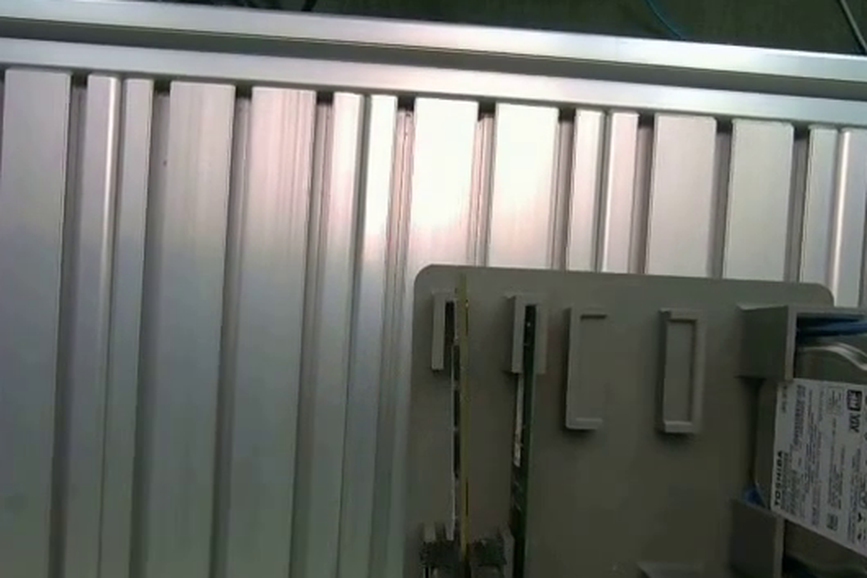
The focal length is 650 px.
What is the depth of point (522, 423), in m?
0.30
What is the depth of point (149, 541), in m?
0.32
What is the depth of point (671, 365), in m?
0.31
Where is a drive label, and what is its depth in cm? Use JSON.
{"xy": [833, 429], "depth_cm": 25.5}
